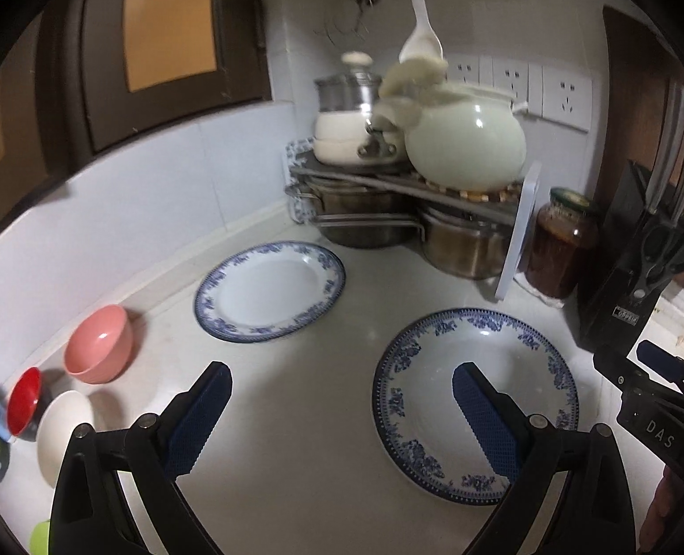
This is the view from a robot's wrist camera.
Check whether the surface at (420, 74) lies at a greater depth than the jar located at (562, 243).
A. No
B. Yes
A
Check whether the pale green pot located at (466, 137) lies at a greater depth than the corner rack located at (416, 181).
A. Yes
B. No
B
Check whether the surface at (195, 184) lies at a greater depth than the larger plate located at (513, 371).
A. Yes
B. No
A
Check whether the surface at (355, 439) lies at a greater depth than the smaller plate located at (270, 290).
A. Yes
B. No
B
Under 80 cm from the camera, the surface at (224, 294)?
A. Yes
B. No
A
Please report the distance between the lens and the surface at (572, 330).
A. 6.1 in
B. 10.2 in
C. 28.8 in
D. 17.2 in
B
